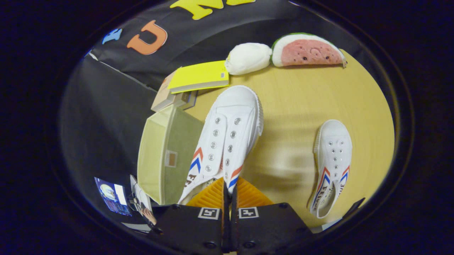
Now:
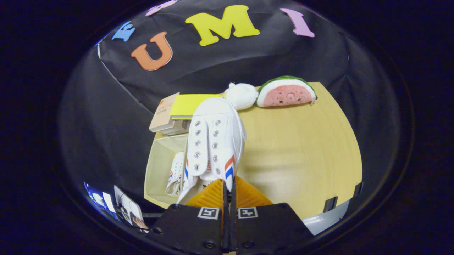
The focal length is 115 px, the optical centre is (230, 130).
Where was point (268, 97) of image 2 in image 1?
[286, 52]
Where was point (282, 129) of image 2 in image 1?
[312, 94]
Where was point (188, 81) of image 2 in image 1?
[191, 54]
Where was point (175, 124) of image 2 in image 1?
[175, 98]
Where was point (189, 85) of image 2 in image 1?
[193, 58]
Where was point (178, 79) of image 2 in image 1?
[179, 54]
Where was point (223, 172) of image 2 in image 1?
moved
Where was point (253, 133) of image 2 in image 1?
[272, 99]
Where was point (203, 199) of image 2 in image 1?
on the gripper
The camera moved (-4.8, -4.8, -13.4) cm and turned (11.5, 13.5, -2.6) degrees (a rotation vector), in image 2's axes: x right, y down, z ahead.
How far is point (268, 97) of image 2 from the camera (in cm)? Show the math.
In image 1: (286, 52)
Lens distortion: too large to triangulate
Depth: about 46.0 cm
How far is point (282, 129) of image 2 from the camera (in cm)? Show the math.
In image 1: (312, 94)
Lens distortion: too large to triangulate
Depth: about 44.3 cm
